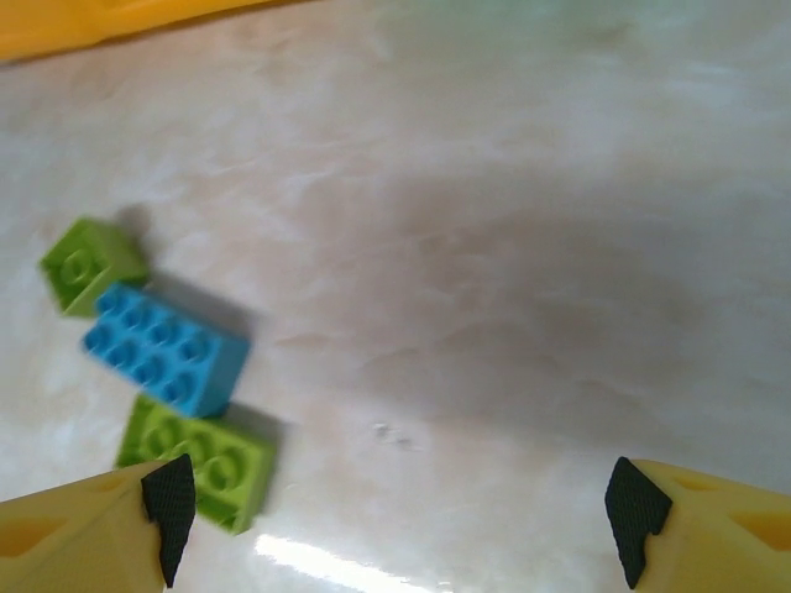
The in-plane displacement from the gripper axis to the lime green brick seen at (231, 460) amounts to 6.0 centimeters left and 5.7 centimeters down.
